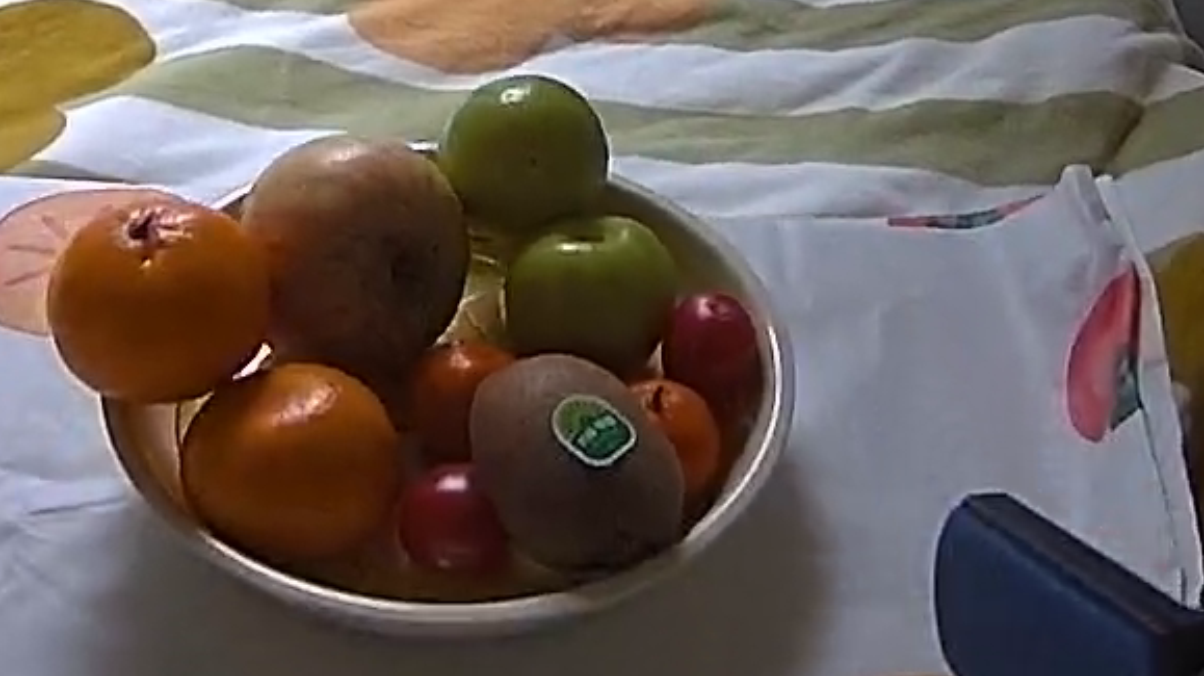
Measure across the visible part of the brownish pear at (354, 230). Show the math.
Physical size: about 7.5 cm
Endpoints: (332, 140), (394, 389)
Apparent size = sqrt((394 - 332)^2 + (389 - 140)^2) = 257 px
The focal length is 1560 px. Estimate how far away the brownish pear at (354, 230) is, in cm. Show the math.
Depth = focal length * physical size / apparent size = 1560 * 7.5 / 257 = 45.5 cm
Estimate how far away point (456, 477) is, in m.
0.413
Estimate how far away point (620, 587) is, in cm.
37.6
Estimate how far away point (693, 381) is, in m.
0.442
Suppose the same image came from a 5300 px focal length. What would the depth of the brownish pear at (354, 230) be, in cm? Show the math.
Depth = focal length * physical size / apparent size = 5300 * 7.5 / 257 = 154.7 cm
